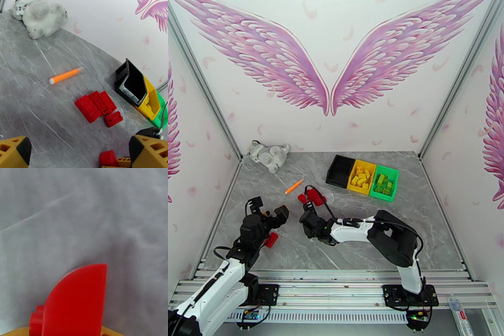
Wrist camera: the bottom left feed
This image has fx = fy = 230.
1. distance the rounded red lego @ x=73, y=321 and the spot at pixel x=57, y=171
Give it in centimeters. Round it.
approx 7 cm
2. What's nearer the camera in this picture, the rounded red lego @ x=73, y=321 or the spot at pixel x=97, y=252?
Pretty sure it's the rounded red lego @ x=73, y=321.
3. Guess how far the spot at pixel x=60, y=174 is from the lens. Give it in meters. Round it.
Looks like 0.11 m.
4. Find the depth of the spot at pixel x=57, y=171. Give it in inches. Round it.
4 in from the camera.
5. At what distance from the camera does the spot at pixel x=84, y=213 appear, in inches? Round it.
Estimated at 4 in.
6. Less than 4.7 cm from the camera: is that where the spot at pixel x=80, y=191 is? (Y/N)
N.
